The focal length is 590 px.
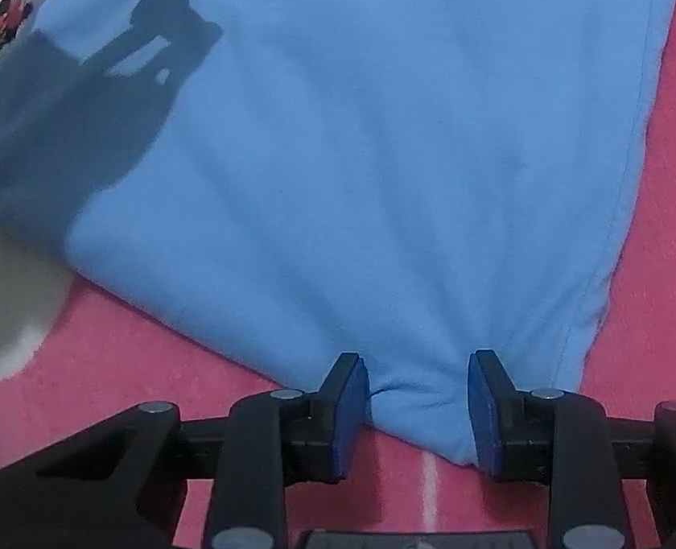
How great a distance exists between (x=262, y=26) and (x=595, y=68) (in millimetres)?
74

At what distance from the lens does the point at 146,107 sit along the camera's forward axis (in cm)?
13.1

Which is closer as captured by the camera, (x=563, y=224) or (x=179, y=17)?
(x=563, y=224)

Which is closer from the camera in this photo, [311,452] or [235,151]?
[311,452]

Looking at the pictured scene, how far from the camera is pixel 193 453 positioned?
8.6 centimetres

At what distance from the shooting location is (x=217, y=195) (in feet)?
0.393

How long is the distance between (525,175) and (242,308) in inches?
2.37

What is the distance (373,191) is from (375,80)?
0.024 meters

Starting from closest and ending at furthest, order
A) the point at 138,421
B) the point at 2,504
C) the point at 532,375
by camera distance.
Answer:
the point at 2,504 < the point at 138,421 < the point at 532,375

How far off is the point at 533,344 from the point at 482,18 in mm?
68

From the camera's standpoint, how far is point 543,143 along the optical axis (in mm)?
108

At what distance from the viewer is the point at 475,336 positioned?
108 millimetres

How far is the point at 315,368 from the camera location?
117 millimetres

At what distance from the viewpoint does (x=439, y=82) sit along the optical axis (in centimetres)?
11.3

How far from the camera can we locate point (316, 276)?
0.114 metres

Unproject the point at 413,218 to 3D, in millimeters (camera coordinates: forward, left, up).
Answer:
(110, -14, 10)

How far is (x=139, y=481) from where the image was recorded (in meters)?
0.068

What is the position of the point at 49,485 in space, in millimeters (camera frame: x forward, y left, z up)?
(65, 36, -26)

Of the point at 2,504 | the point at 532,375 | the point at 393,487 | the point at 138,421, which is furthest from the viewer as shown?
the point at 393,487

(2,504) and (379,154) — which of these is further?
(379,154)

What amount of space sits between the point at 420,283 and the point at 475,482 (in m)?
0.048

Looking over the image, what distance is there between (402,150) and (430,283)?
2.6 cm

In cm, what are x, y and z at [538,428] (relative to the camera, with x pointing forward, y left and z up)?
(8.4, -2.9, -2.4)
